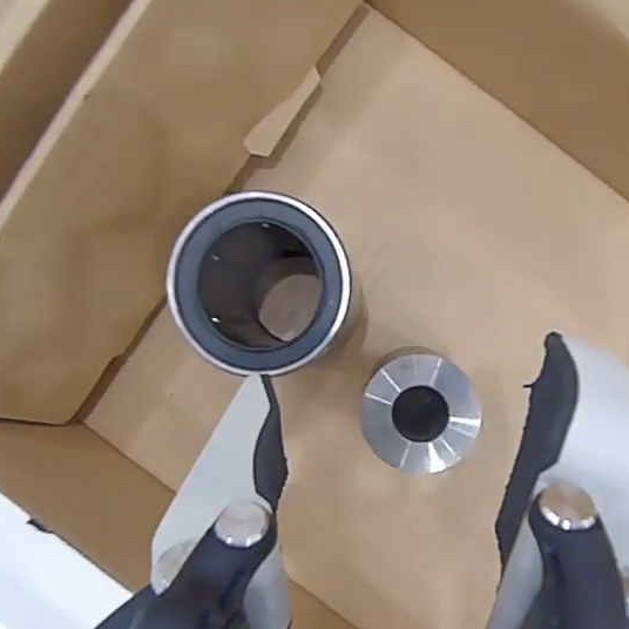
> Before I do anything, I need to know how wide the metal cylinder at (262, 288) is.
Around 5 cm.
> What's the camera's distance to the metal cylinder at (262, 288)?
Around 21 cm.
